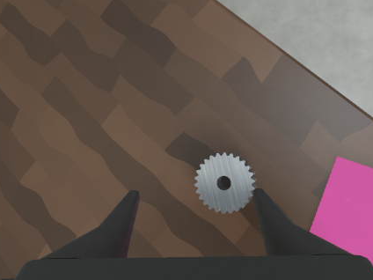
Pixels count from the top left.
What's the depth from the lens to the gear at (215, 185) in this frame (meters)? Maybe 0.200 m.
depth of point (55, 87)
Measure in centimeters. Close to 25.0 cm.
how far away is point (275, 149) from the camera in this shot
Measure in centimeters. The depth is 20.3 cm.
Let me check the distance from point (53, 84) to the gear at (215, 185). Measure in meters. Roughly 0.142 m.
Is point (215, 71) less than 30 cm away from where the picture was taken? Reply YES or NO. YES
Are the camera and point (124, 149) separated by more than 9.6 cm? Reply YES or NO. YES
